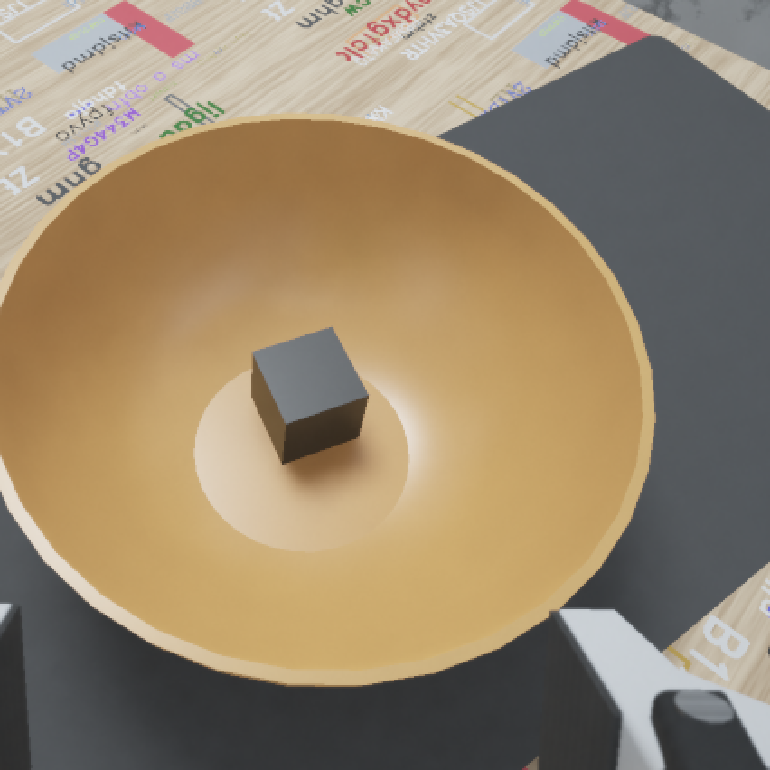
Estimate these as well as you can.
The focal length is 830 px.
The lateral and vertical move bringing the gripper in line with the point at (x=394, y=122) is 4.9 cm right and 8.3 cm up.
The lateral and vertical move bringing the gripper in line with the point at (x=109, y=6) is 8.8 cm left and 14.2 cm up.
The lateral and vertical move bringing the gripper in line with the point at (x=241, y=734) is 1.2 cm left and 9.4 cm down.
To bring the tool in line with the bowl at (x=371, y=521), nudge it right.
